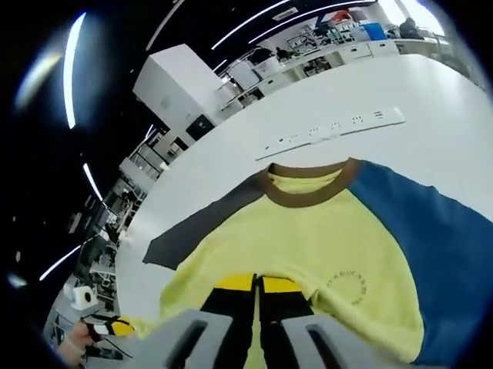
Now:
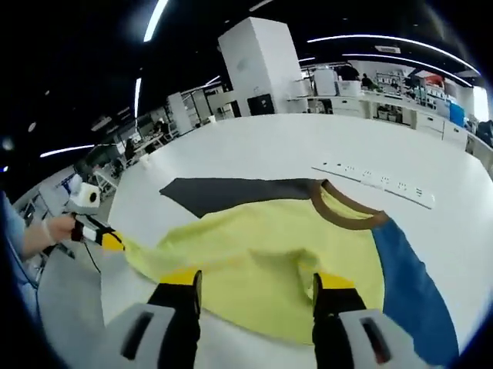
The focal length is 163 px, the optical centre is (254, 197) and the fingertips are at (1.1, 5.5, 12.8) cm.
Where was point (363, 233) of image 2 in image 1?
[340, 197]
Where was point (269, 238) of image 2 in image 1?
[245, 260]
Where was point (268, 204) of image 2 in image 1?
[227, 224]
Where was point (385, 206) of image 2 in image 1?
[350, 151]
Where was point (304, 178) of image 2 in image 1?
[251, 176]
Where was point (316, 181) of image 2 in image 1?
[263, 171]
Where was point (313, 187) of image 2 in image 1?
[262, 180]
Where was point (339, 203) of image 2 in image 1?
[296, 180]
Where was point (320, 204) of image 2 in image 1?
[276, 194]
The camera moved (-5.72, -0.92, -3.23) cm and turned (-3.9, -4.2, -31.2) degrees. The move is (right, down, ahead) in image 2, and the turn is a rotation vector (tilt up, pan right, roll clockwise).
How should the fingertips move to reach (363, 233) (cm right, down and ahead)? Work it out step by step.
In image 1: (340, 197)
Lens distortion: too large to triangulate
Depth by eye ≈ 18.1 cm
Right of the camera ≈ 14.7 cm
Down from the camera ≈ 4.8 cm
Offset = (right, down, depth) − fingertips = (14.7, 4.8, 18.1) − (1.1, 5.5, 12.8) = (13.6, -0.7, 5.3) cm
Would the fingertips close on that exact spot? no
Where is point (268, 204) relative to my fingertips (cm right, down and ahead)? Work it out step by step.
In image 1: (227, 224)
Lens distortion: small
Without the rotation = (227, 224) rotated by (3.9, 4.2, 31.2) degrees = (232, 199)
Parallax in x = 232 − 268 = -36 px
Pixels from centre = 232 − 254 = -22 px
Depth = (focal length × move right − pixels from centre × move ahead) ÷ parallax = (163 × (-5.72) − (-22) × (-3.23)) ÷ (-36) = (-932.36 − 71.06) ÷ (-36) = -1003.42 ÷ (-36) = 27.9 cm
Right of the camera = (x − centre x) × depth ÷ focal length = (268 − 254) × 27.9 ÷ 163 = 2.4 cm
Down from the camera = (y − centre y) × depth ÷ focal length = (204 − 197) × 27.9 ÷ 163 = 1.2 cm
Offset = (right, down, depth) − fingertips = (2.4, 1.2, 27.9) − (1.1, 5.5, 12.8) = (1.3, -4.3, 15.1) cm
Would the fingertips close on that exact spot? no
